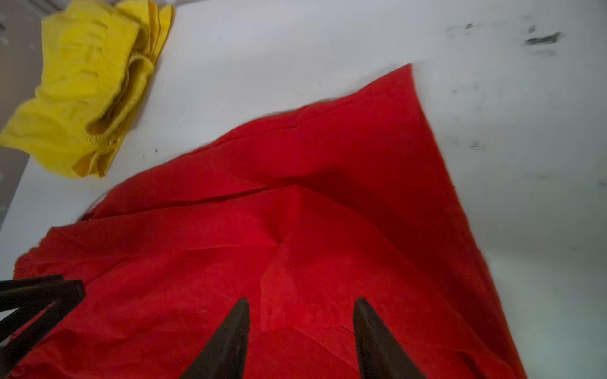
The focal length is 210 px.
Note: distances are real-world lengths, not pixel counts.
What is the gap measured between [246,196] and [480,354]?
0.706 feet

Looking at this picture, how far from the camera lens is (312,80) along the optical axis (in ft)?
0.863

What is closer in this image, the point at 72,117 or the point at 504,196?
the point at 504,196

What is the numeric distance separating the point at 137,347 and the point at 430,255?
299 millimetres

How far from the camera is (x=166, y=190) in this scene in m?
0.260

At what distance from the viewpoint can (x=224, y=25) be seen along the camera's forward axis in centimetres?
33.2

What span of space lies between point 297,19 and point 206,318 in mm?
364

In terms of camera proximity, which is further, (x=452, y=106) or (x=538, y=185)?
(x=452, y=106)

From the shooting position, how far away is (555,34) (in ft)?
0.643

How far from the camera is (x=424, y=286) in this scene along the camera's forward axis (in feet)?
0.504

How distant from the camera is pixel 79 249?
0.823ft

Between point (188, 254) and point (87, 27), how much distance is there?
14.93 inches

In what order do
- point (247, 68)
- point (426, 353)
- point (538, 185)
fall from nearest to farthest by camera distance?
1. point (426, 353)
2. point (538, 185)
3. point (247, 68)

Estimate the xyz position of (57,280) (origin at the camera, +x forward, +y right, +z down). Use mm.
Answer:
(174, -200, 72)

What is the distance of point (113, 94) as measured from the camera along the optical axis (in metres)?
0.311

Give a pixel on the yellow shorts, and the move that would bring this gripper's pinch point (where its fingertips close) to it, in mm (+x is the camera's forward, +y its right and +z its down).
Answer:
(75, 98), offset (237, -353, -179)

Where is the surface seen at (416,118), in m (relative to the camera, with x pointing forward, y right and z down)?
(0.207, 0.111, -0.062)

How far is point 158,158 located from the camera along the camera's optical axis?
0.308 metres
